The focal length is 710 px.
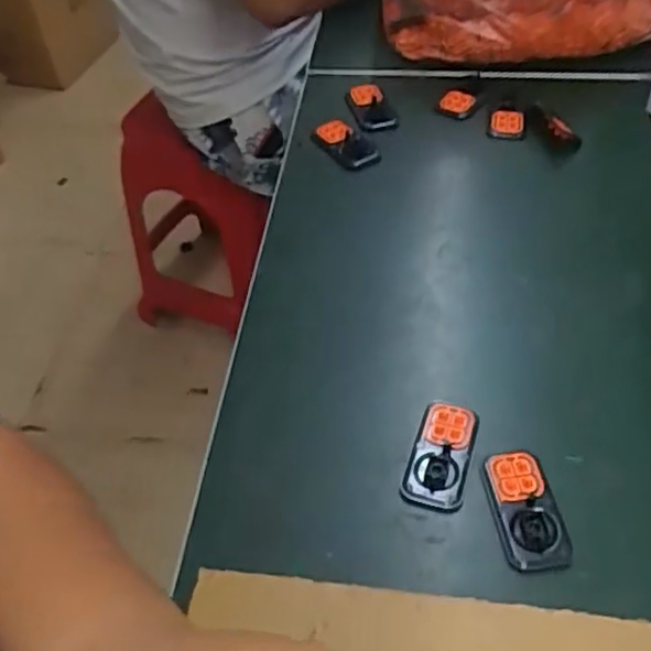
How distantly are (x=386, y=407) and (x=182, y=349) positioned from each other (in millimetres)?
1183

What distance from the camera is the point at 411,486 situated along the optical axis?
436 millimetres

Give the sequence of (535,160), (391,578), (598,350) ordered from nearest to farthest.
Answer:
(391,578), (598,350), (535,160)

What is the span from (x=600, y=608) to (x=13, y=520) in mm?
299

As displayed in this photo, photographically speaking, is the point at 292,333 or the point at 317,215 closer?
the point at 292,333

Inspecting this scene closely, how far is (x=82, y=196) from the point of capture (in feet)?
6.264

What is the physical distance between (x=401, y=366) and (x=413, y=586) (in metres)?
0.158

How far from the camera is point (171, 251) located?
1.820 m

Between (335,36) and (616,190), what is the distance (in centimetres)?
44.7

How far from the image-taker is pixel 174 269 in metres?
1.777

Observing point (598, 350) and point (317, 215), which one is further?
point (317, 215)

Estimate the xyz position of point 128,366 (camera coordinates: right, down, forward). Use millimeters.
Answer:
(-446, 93, 1633)

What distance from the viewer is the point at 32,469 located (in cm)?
35.9

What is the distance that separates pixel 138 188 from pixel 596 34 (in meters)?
0.873

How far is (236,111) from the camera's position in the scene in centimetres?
106.2

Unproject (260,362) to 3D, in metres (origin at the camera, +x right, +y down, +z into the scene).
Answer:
(-0.046, 0.027, 0.511)

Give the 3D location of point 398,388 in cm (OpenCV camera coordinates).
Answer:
(5.1, 4.3, 48.7)

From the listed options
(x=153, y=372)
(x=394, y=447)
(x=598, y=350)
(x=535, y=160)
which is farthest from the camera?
(x=153, y=372)

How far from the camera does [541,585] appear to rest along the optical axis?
0.389 metres

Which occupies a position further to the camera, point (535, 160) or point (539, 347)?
point (535, 160)

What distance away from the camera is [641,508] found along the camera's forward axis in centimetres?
42.2

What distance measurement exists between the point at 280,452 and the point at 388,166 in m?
0.312

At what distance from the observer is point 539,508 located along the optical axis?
0.420m
